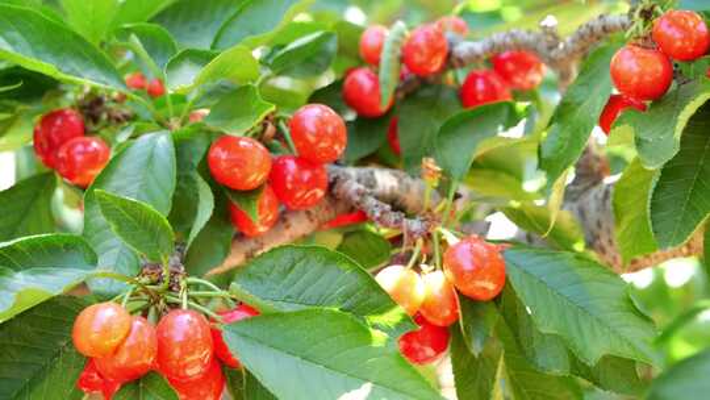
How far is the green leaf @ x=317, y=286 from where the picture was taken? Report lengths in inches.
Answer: 20.4in or so.
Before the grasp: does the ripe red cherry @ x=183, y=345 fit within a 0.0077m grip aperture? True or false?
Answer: false
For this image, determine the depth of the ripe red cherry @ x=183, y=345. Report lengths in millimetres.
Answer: Looks like 492mm.
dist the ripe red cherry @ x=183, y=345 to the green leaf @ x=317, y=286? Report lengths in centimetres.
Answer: Close to 5.4cm.
